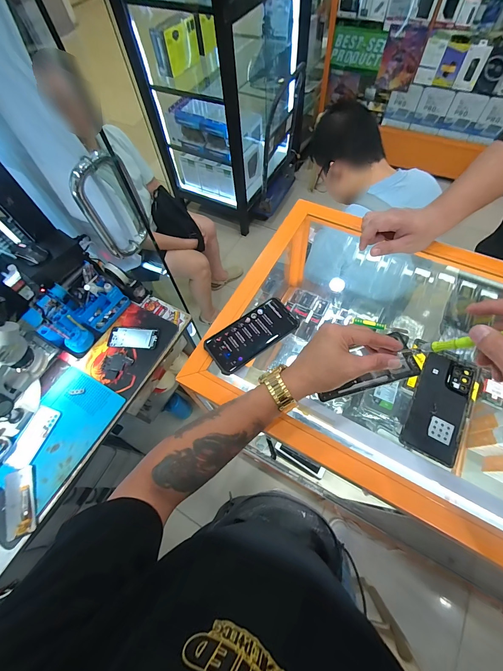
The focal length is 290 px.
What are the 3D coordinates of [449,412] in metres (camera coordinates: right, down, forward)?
(0.274, 0.107, 0.398)

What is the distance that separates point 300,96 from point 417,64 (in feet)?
2.30

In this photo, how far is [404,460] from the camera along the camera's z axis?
0.39 meters

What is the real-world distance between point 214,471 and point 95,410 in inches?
24.13

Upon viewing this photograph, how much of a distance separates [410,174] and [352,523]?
1.30 metres

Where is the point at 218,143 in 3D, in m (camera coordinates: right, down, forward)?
(-0.190, -1.104, 1.656)

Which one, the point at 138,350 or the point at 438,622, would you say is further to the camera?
the point at 438,622

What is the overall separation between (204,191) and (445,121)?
5.342 ft

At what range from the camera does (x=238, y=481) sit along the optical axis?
1.31m

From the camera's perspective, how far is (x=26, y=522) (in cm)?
69.4

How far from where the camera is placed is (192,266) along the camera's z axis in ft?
4.63

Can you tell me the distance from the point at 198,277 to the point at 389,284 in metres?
0.93

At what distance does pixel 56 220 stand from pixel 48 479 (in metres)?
0.83

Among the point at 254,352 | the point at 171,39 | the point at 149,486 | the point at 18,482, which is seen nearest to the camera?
the point at 149,486

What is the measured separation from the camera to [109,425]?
81.1 centimetres

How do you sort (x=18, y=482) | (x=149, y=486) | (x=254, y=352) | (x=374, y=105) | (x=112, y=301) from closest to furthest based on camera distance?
(x=149, y=486)
(x=254, y=352)
(x=18, y=482)
(x=112, y=301)
(x=374, y=105)

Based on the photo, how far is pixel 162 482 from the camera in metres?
0.35

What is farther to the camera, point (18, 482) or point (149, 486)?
point (18, 482)

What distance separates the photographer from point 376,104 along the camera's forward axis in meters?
1.96

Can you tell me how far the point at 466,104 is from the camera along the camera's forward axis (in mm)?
1745

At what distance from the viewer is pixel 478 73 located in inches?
64.23

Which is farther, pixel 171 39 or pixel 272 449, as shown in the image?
pixel 171 39

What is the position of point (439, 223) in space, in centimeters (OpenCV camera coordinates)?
(33.2, -19.7, 50.8)
